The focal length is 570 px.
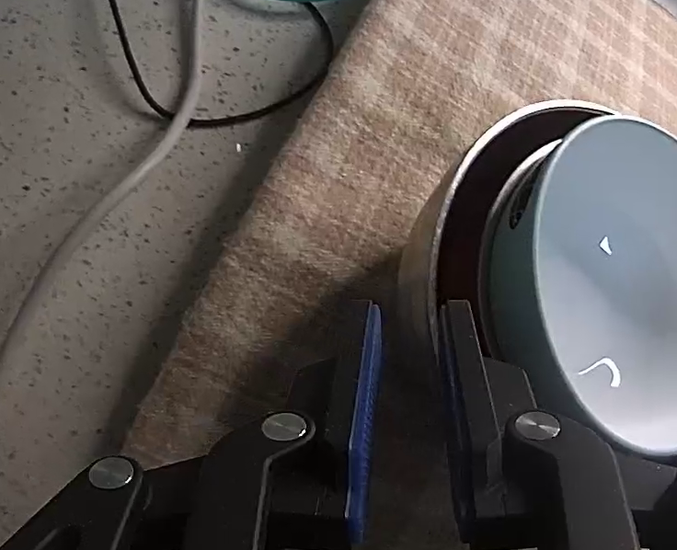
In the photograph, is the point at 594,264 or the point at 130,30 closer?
the point at 594,264

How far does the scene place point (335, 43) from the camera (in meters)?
0.272

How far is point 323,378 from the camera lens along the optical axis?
98 mm

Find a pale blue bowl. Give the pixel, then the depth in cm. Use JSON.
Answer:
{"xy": [631, 285], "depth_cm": 15.5}

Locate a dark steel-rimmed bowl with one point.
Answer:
[452,203]

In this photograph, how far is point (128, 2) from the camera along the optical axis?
24.4 cm

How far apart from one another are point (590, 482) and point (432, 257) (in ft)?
0.296

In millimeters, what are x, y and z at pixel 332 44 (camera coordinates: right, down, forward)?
(-5, -115, 270)

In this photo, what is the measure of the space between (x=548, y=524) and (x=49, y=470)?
7.98 inches

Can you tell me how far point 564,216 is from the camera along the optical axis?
0.496ft

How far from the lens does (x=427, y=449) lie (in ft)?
0.714

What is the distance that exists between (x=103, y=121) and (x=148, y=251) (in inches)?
2.45

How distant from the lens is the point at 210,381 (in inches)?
7.77

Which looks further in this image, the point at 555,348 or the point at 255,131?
the point at 255,131

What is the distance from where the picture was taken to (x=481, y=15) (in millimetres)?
267

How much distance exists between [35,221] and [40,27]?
97 mm

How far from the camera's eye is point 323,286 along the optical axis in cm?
21.6

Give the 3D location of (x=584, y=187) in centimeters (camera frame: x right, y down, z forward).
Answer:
(7.1, -2.4, 15.2)

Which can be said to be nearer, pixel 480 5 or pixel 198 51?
pixel 198 51
